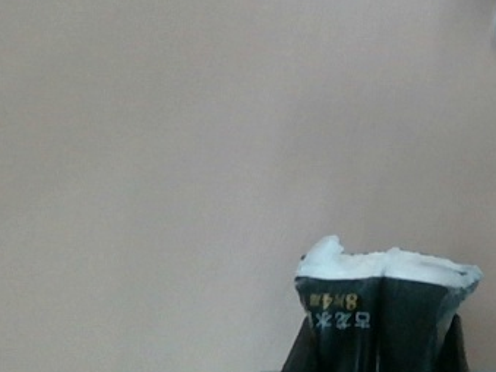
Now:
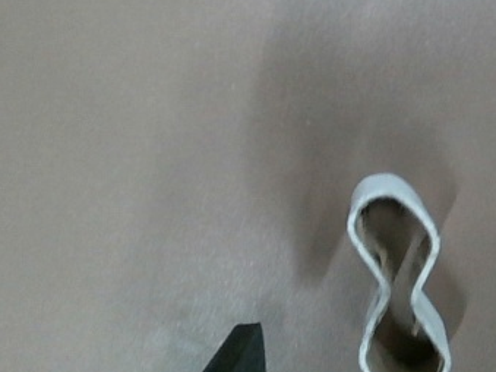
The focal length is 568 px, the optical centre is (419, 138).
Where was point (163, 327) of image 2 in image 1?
[393, 38]
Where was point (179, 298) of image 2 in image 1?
[400, 20]
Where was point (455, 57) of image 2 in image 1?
out of view
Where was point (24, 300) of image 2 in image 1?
[321, 31]
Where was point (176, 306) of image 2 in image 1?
[399, 25]
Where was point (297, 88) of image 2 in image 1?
out of view
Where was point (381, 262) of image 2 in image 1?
out of view
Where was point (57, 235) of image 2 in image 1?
out of view
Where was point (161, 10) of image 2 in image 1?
out of view
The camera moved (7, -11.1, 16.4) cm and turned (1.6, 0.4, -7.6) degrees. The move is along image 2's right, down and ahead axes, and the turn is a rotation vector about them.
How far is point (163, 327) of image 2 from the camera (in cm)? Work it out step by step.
Same point in image 1: (393, 38)
Lens distortion: small
Without the rotation = (393, 38) rotated by (-1.6, -0.4, 7.6) degrees = (402, 51)
Parallax in y = 51 − 327 = -276 px
Pixels from centre = 51 − 138 = -87 px
Depth = (focal length × move down − pixels from centre × move ahead) / parallax = (568 × (-11.1) − (-87) × 16.4) / (-276) = (-6304.8 − (-1426.8)) / (-276) = -4878 / (-276) = 17.7 cm
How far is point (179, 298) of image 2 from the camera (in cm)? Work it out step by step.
Same point in image 1: (400, 20)
Lens distortion: small
Without the rotation = (400, 20) rotated by (-1.6, -0.4, 7.6) degrees = (411, 35)
Parallax in y = 35 − 298 = -263 px
Pixels from centre = 35 − 138 = -103 px
Depth = (focal length × move down − pixels from centre × move ahead) / parallax = (568 × (-11.1) − (-103) × 16.4) / (-263) = (-6304.8 − (-1689.2)) / (-263) = -4615.6 / (-263) = 17.5 cm
